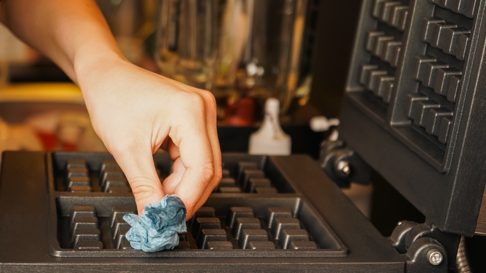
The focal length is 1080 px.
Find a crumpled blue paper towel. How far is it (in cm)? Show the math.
Position in the image: (157, 225)
Opposite edges: (130, 244), (185, 207)
Apparent span = √((185 - 130)² + (244 - 207)²) = 66 px
Real span ≈ 4.8 cm
Distance = focal length · real span / apparent span = 1080 · 4.8 / 66 = 78.5 cm
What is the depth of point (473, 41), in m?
0.79
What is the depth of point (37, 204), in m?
0.88
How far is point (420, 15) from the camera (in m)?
0.89
